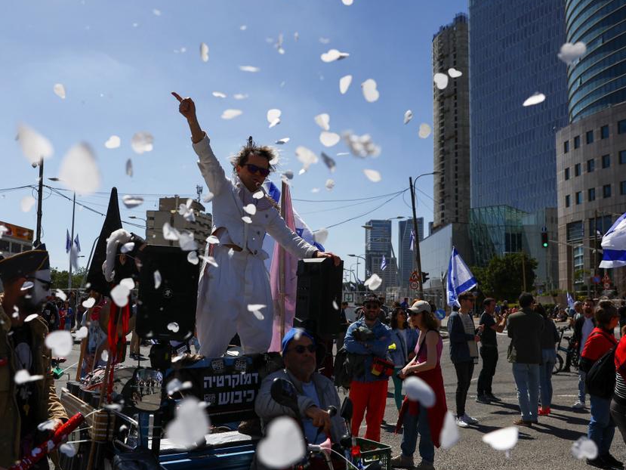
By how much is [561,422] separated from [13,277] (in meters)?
8.92

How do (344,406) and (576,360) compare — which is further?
(576,360)

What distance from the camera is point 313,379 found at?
3877 mm

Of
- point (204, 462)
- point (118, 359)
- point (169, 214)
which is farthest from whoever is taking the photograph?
point (169, 214)

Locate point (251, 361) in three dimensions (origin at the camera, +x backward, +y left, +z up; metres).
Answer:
(-3.80, 0.39, -0.81)

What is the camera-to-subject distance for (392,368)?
265 inches

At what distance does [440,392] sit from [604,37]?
256 feet

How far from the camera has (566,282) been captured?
249ft

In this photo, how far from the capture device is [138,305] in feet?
11.9

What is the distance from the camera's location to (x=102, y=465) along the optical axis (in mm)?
3749

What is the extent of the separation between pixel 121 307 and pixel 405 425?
13.0 feet

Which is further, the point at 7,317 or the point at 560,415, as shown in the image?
the point at 560,415

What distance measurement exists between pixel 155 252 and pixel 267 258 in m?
1.02

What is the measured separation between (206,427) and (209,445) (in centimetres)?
62

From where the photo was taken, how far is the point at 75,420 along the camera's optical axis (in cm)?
313

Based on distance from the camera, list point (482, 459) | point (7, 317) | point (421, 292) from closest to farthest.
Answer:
1. point (7, 317)
2. point (482, 459)
3. point (421, 292)

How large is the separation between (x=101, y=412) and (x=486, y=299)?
1020cm

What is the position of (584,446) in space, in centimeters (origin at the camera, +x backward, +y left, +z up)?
(-418, -184, -144)

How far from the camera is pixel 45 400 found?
3.12m

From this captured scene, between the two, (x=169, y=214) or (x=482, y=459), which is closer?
(x=169, y=214)

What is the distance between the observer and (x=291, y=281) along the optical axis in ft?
17.9

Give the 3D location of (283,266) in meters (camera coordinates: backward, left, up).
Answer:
(-5.50, 0.28, -0.29)

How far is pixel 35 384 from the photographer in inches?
122
